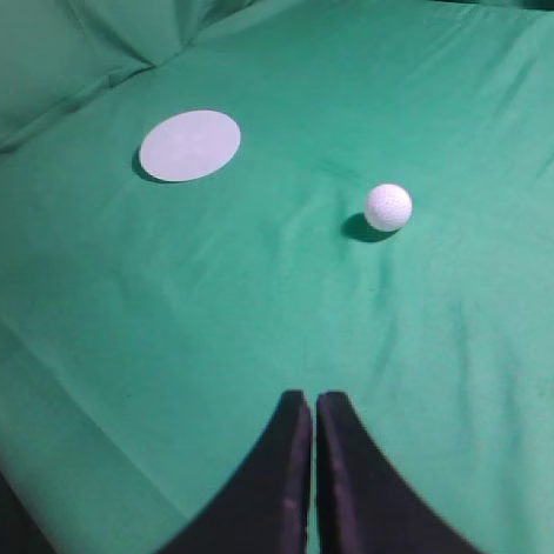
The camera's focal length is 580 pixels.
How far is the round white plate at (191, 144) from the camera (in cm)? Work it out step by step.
Physical size ≈ 12.3 cm
Opposite edges: (140, 160), (239, 131)
Size in pixels = √((239 − 140)² + (160 − 131)²) = 103 px
Distance = focal length × physical size / size in pixels = 580 × 12.3 / 103 = 69.3 cm
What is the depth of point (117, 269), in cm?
55.8
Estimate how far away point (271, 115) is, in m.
0.703
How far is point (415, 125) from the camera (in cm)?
61.7
